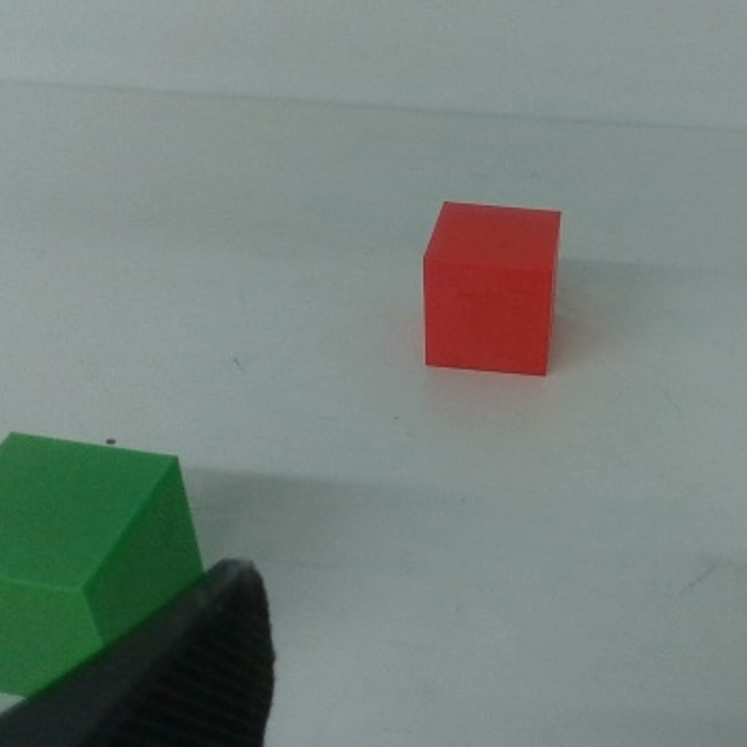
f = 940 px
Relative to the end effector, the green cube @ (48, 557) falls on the left.
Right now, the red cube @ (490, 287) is 24.8 centimeters from the gripper tips.
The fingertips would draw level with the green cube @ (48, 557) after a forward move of 10.1 centimeters.
